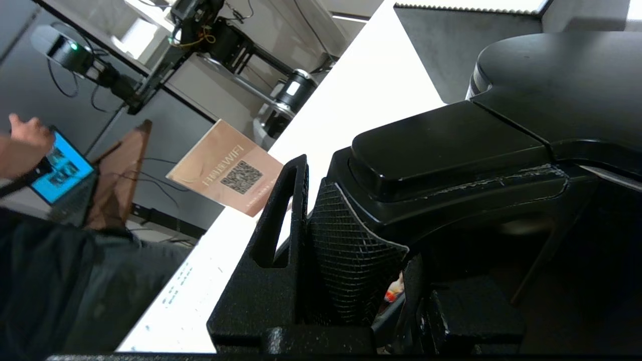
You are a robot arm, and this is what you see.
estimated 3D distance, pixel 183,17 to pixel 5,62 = 124.6 cm
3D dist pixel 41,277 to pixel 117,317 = 15.8 cm
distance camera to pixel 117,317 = 66.5 cm
